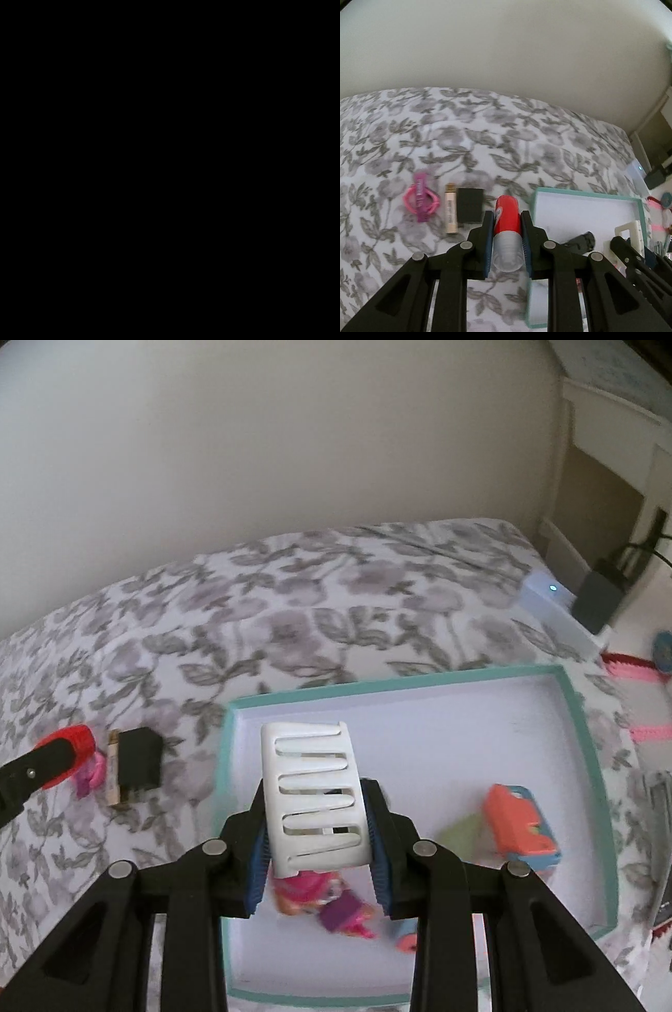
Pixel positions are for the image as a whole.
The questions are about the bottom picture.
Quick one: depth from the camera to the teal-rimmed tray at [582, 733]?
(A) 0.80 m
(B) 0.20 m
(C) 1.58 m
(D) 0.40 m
(B)
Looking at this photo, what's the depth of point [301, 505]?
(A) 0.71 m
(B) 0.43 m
(B)
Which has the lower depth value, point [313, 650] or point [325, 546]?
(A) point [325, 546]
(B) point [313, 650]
(B)
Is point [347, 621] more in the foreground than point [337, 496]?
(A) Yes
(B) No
(A)
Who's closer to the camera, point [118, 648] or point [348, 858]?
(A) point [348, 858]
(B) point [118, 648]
(A)
